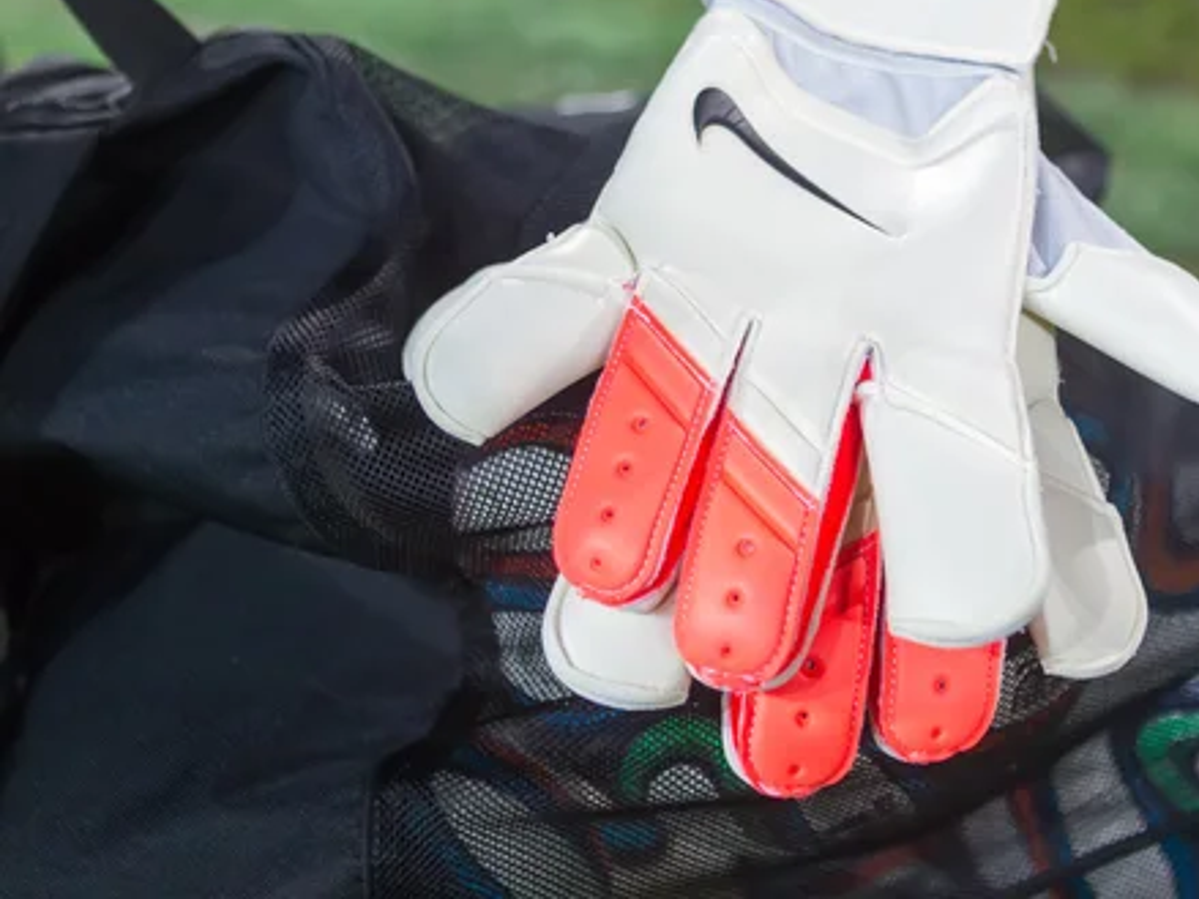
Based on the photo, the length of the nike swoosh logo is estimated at 6.6 centimetres.
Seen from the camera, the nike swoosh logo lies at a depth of 78.5 centimetres.
